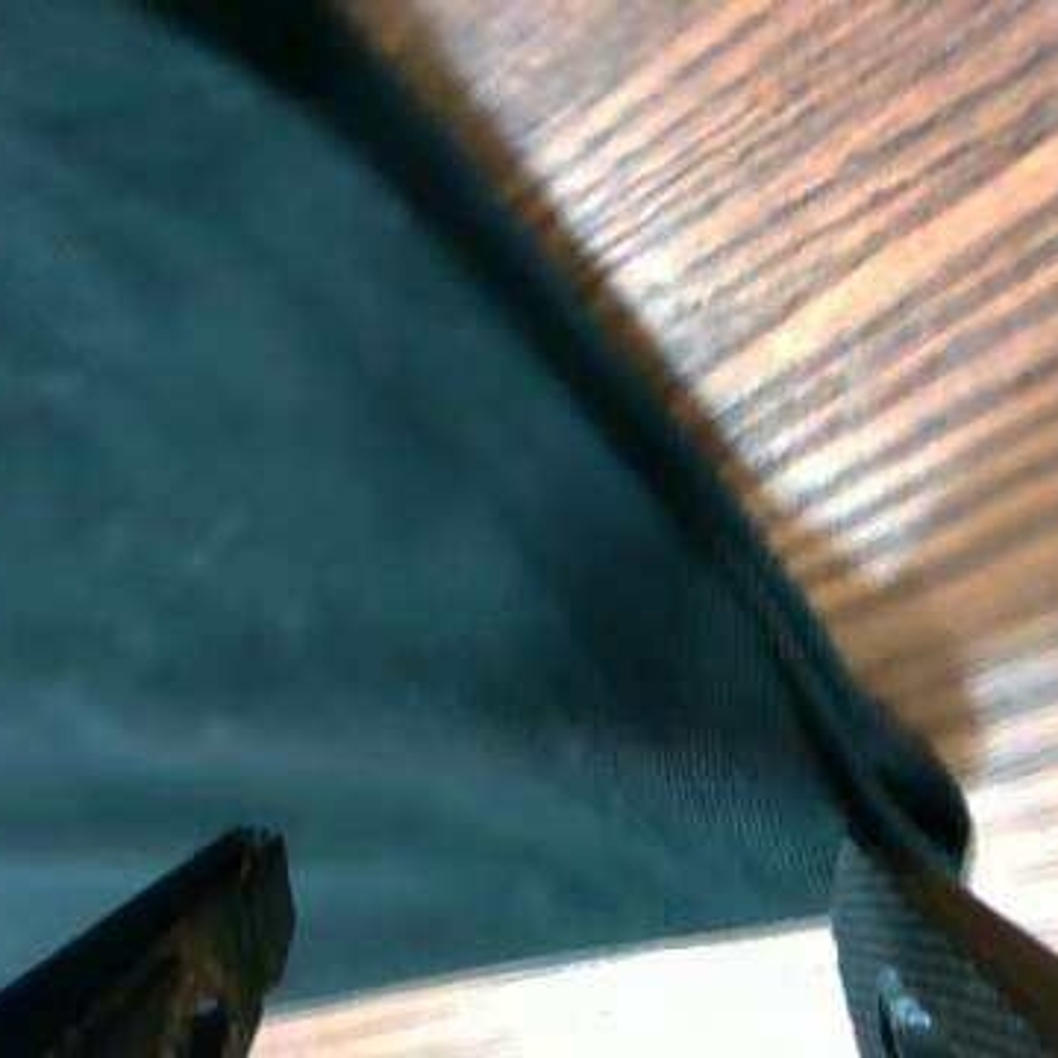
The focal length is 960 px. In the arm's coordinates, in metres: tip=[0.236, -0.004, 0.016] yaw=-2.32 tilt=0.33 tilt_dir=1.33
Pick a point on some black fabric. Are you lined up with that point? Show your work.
Black fabric: at (180, 515)
Where the gripper would land: (620, 708)
Offset right in the picture ~ -0.057 m
Offset up in the picture ~ 0.016 m
Picture right, in the arm's axes = (cos(yaw), sin(yaw)) = (cos(-2.32), sin(-2.32)) = (-0.681, -0.732)
Picture up, in the arm's axes = (-sin(yaw), cos(yaw)) = (0.732, -0.681)
Move = offset right * picture right + offset up * picture up = -0.057 * (-0.681, -0.732) + 0.016 * (0.732, -0.681) = (0.051, 0.031) m
New position = tip + move = (0.236, -0.004) + (0.051, 0.031) = (0.287, 0.027) m
Length of the move = sqrt(0.051**2 + 0.031**2) = 0.060 m
Lined up (within 0.02 m)? 0.060 >= 0.02, so no
